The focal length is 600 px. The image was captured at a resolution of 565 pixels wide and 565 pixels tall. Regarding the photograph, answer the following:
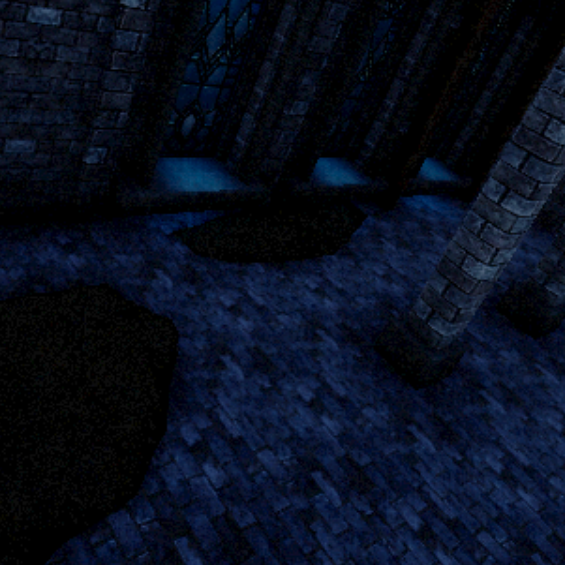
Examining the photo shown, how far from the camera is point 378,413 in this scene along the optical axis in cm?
683

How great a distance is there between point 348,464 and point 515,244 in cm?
288

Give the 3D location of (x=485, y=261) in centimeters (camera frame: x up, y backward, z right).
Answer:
(27, -660, 210)

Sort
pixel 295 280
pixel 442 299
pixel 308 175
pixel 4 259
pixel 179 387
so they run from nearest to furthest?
pixel 179 387 → pixel 4 259 → pixel 442 299 → pixel 295 280 → pixel 308 175

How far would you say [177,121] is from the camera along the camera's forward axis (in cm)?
797

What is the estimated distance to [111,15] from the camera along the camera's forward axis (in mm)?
5950

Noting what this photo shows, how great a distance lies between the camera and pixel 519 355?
29.4 ft

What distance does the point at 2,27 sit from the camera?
5.33 meters

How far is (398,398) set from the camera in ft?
23.5

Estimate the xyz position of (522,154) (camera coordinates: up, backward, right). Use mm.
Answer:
(1316, -6111, 2369)

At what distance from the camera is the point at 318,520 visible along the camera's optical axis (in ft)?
17.9

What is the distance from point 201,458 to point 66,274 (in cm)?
261

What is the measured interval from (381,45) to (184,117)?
3772 mm

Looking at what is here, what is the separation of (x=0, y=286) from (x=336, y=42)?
5.59m

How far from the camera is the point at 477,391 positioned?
788cm

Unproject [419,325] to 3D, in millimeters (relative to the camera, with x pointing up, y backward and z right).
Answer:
(-436, -7309, 1552)

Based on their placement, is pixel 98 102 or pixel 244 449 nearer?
pixel 244 449

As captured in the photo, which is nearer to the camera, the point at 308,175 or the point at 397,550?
the point at 397,550

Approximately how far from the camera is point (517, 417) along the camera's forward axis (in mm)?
7763

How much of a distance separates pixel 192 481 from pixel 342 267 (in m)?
4.61

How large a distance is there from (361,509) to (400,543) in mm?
396

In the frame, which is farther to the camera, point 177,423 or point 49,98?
point 49,98

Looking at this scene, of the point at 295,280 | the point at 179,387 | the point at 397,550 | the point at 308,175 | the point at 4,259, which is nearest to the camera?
the point at 397,550
